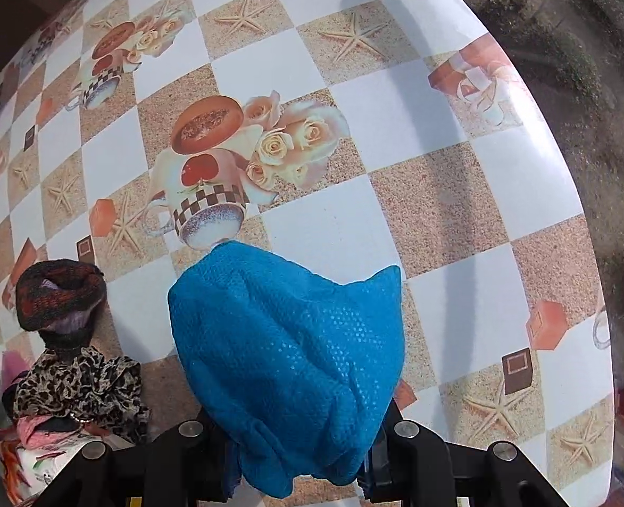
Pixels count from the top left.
Which sits closer to the camera, the dark red-and-black knitted hat at (60, 294) or the bright blue textured cloth at (291, 361), in this frame? Tell me briefly.
The bright blue textured cloth.
From the camera, how far is the leopard-print fabric at (81, 390) (m)? Tell me briefly.
0.16m from the camera.
I need to know if the spot at pixel (181, 324) is closer than 0.1m to the camera. Answer yes or no.
Yes
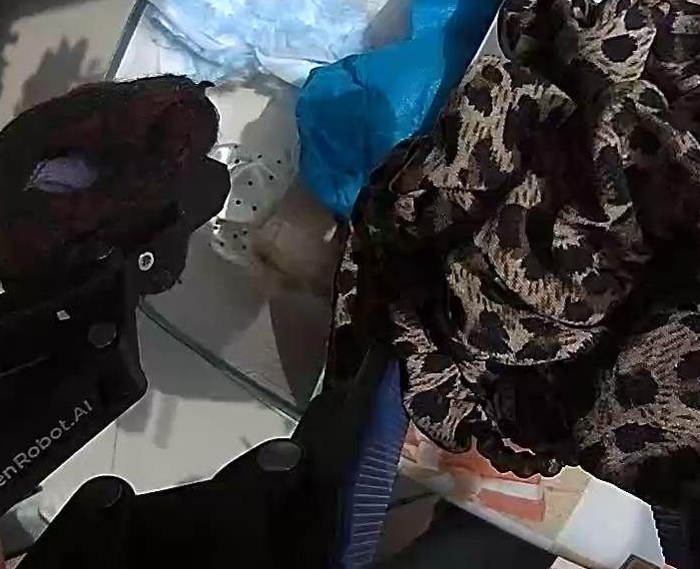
Which sits closer to the camera, the spot at pixel (374, 141) or the spot at pixel (541, 385), in this frame? Tell me briefly.
The spot at pixel (541, 385).
From the camera, how far is the leopard-print cloth at (614, 238) (m)? Tell me briefly.
0.08m from the camera.
I need to know if the spot at pixel (29, 455) is closer than 0.16m to the camera. Answer yes or no.
Yes
